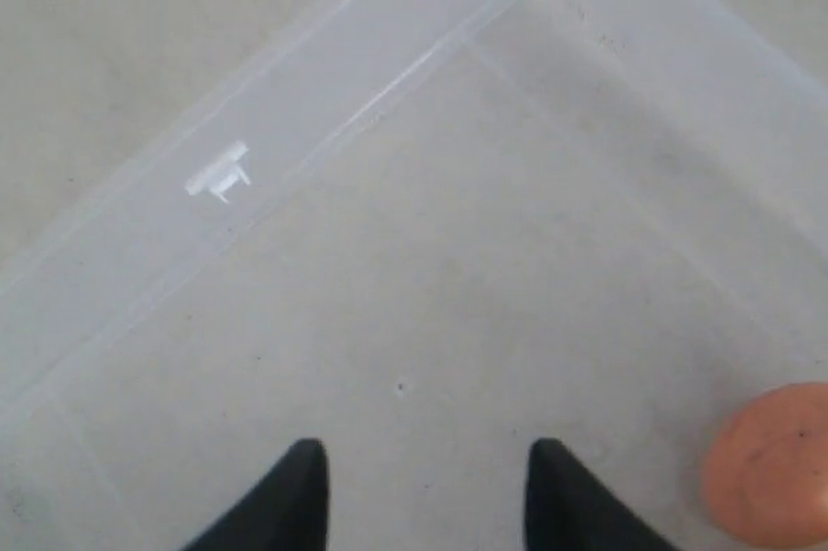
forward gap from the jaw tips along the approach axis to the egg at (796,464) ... 6.1 cm
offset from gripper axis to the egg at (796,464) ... right by 10.1 cm and down by 3.6 cm
